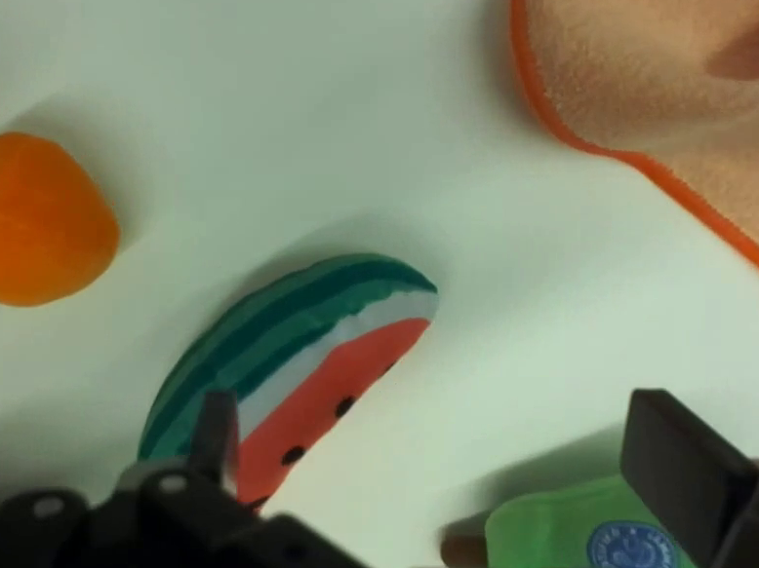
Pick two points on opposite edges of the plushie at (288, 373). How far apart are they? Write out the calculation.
Physical size ~ 4.9 cm
Edges: (223, 312), (337, 419)
Apparent size = sqrt((337 - 223)**2 + (419 - 312)**2) = 156 px
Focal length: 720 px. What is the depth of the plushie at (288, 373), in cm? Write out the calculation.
Distance = focal length * physical size / apparent size = 720 * 4.9 / 156 = 22.6 cm
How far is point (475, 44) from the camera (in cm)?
22.8
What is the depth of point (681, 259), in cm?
23.7
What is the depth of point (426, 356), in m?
0.25
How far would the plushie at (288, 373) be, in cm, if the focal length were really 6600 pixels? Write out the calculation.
Distance = focal length * physical size / apparent size = 6600 * 4.9 / 156 = 207.3 cm
